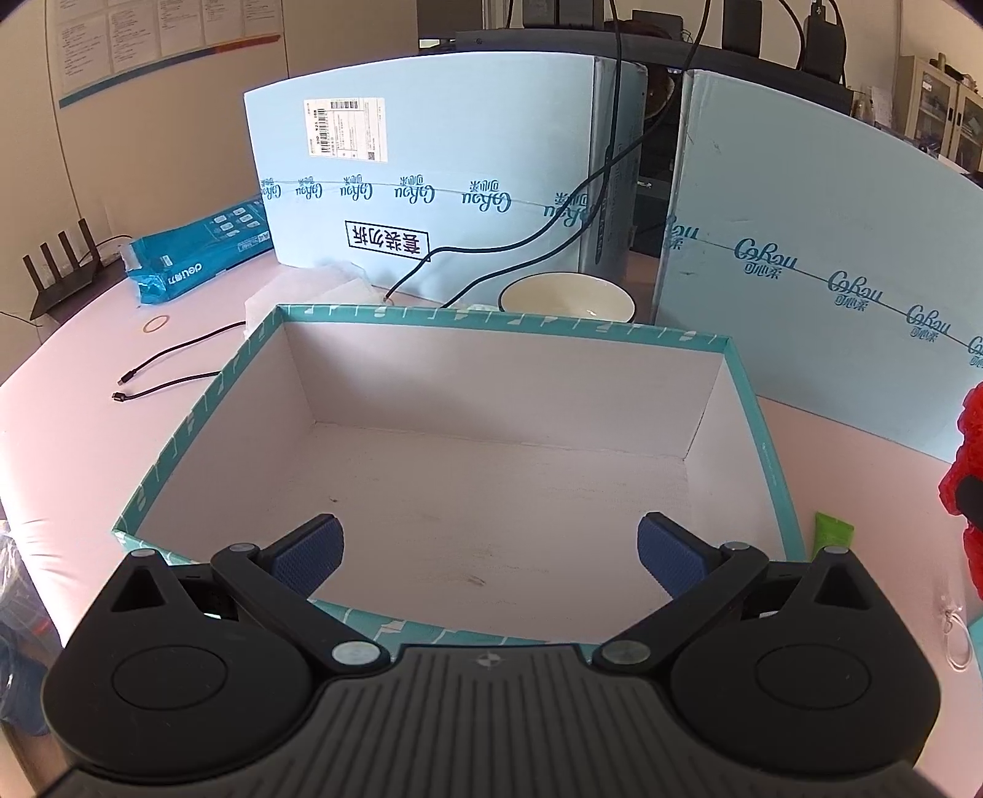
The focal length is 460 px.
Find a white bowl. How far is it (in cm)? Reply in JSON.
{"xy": [575, 294], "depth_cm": 37.8}
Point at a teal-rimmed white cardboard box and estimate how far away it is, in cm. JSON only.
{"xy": [489, 461], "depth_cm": 32.7}
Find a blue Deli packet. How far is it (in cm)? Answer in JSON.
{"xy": [172, 261], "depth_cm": 54.6}
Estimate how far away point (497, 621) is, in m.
0.243
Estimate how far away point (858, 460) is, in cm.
31.5
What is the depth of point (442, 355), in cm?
29.0
